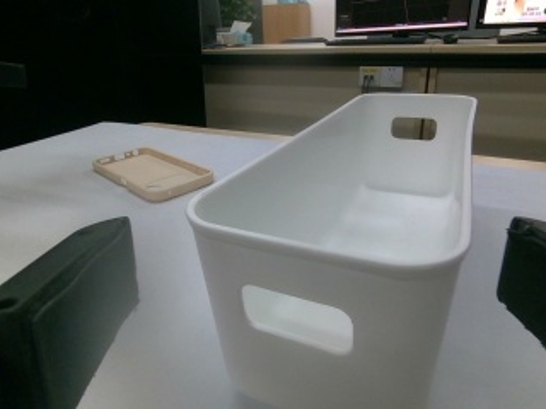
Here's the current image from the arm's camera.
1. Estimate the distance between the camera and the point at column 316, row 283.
Looking through the camera, the point at column 316, row 283 is about 117 mm away.
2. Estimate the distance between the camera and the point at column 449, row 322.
Looking through the camera, the point at column 449, row 322 is about 216 mm away.
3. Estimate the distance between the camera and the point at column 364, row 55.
Looking through the camera, the point at column 364, row 55 is about 1135 mm away.
